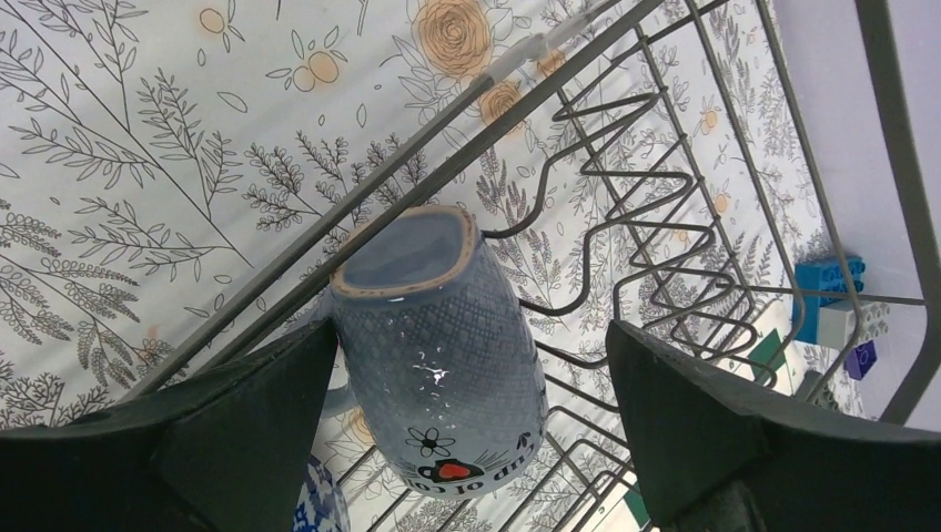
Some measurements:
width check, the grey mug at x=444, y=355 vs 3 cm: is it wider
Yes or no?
yes
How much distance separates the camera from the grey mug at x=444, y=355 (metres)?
0.133 m
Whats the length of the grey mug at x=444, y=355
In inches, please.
3.7 in
